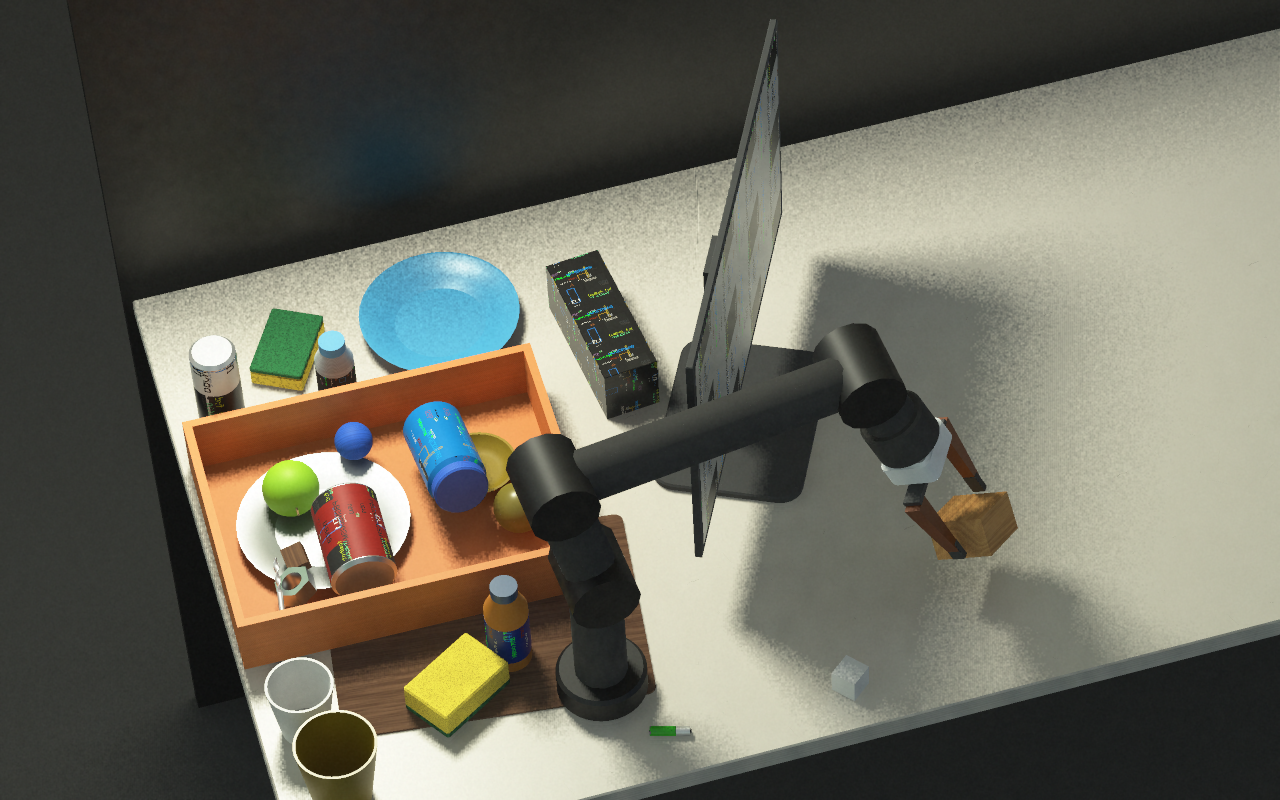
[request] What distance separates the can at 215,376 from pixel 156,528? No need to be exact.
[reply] 3 ft.
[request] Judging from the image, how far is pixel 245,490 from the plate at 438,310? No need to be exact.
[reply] 1 ft.
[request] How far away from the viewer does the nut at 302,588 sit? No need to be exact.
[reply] 17 ft.
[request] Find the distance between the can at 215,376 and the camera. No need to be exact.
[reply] 17 ft.
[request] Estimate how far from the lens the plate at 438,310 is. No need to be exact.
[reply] 18 ft.
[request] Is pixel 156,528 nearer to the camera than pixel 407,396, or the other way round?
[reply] Pixel 407,396.
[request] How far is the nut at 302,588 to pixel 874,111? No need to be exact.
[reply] 3 ft.
